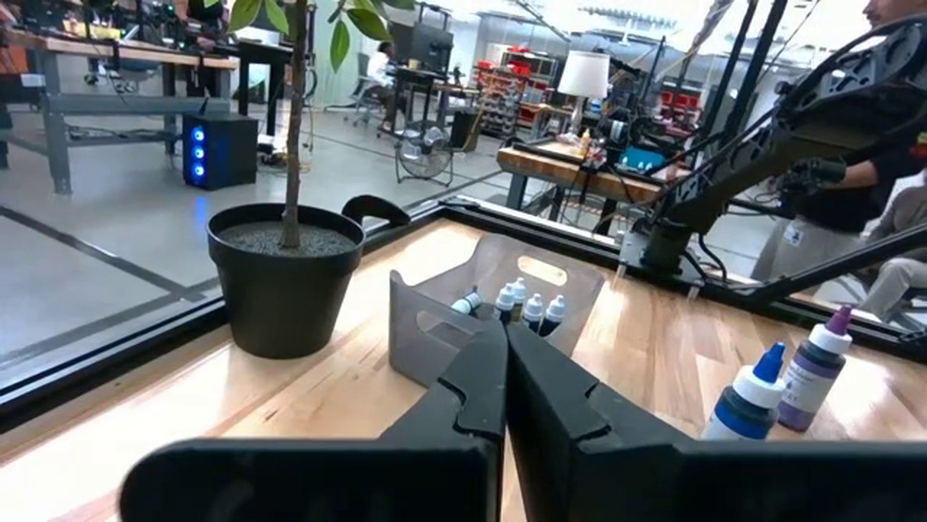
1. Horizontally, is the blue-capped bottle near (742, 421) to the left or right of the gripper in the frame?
right
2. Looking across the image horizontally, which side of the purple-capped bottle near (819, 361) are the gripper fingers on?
left
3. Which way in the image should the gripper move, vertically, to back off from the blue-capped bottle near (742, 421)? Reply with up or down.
up
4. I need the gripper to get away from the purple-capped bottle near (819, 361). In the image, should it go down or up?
up
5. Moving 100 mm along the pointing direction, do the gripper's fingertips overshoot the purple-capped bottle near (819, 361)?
no
